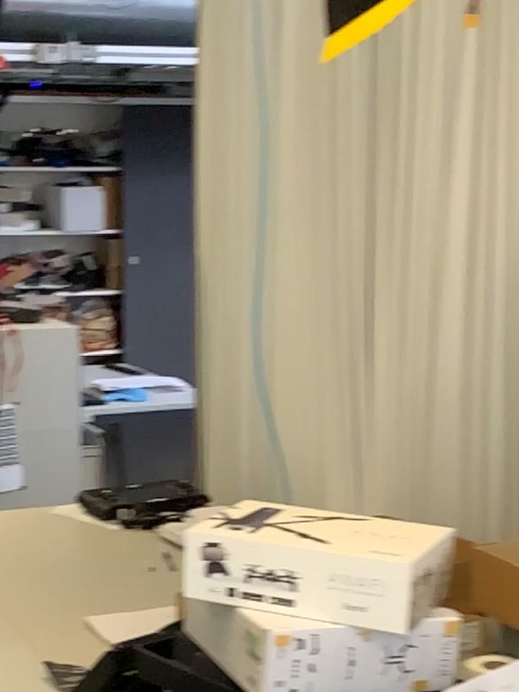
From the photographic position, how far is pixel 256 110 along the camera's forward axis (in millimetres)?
3794

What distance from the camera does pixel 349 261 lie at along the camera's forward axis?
339cm

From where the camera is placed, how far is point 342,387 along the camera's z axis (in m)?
3.48

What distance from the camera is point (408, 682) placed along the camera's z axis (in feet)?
5.69

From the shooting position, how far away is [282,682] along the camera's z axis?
66.1 inches

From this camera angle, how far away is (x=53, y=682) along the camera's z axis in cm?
247

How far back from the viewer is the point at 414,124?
3.06m

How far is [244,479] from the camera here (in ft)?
12.9

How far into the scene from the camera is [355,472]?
3.41 meters
